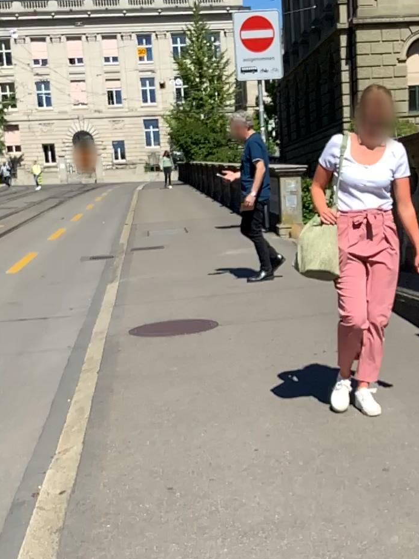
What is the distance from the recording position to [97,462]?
4.47m

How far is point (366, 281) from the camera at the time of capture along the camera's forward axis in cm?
485

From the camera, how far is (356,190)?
16.0 ft

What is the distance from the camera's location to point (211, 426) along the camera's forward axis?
489 cm

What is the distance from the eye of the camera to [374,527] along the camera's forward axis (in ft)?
11.3

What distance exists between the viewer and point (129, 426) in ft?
16.3

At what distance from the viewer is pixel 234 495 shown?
3925mm

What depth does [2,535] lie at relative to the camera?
367cm

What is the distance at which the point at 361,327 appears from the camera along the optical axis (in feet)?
16.1
